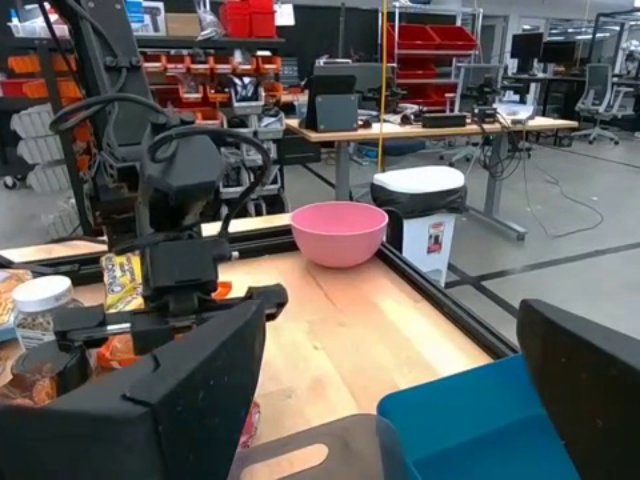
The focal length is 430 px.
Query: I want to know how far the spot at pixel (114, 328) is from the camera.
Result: Somewhere near 0.34 meters.
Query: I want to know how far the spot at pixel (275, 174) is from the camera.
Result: Somewhere near 2.35 meters.
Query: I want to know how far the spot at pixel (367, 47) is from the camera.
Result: Somewhere near 5.00 meters.
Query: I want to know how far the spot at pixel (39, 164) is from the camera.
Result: Somewhere near 2.49 meters.
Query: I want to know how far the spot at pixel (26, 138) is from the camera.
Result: Somewhere near 2.39 meters.
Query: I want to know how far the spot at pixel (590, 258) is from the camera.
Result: Somewhere near 2.52 meters.
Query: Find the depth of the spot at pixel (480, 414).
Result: I'd estimate 0.35 meters.
